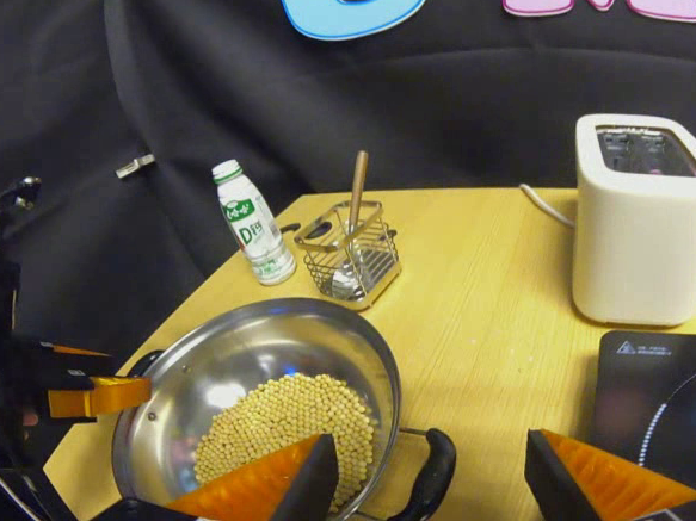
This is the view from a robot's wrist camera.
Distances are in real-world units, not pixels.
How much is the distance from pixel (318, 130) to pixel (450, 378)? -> ~609 mm
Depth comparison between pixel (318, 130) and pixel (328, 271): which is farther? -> pixel (318, 130)
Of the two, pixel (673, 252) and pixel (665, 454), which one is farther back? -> pixel (673, 252)
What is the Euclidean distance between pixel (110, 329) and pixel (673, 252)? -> ~1298 mm
